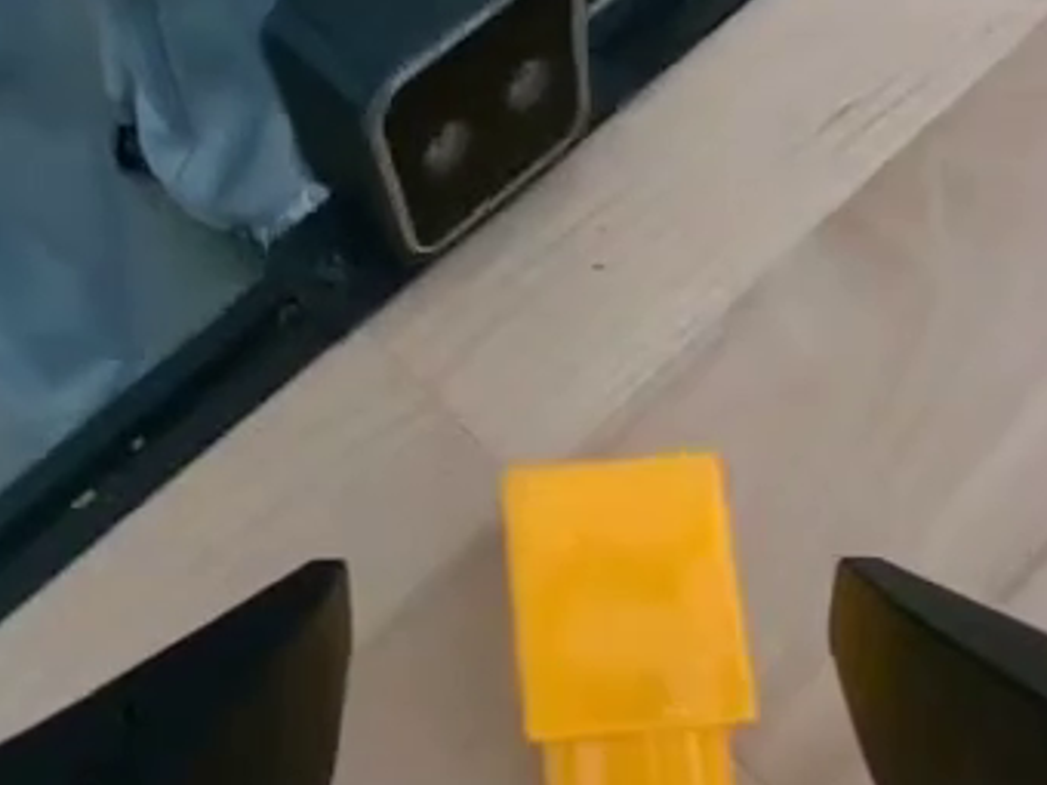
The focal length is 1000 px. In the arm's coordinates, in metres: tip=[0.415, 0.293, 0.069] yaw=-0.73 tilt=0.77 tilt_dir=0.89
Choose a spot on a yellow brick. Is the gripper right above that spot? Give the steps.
Yellow brick: pixel (626, 651)
Where the gripper would land: (582, 646)
Offset right in the picture ≈ 0.006 m
Offset up in the picture ≈ 0.000 m
Picture right, in the arm's axes = (cos(yaw), sin(yaw)) = (cos(-0.73), sin(-0.73)) = (0.745, -0.667)
Picture up, in the arm's axes = (-sin(yaw), cos(yaw)) = (0.667, 0.745)
Move = offset right · picture right + offset up · picture up = 0.006 · (0.745, -0.667) + 0.000 · (0.667, 0.745) = (0.004, -0.004) m
Target = tip + move = (0.415, 0.293) + (0.004, -0.004) = (0.419, 0.289) m
Length of the move = √(0.004² + (-0.004)²) = 0.006 m
Lined up (within 0.02 m)? 0.006 < 0.02, so yes
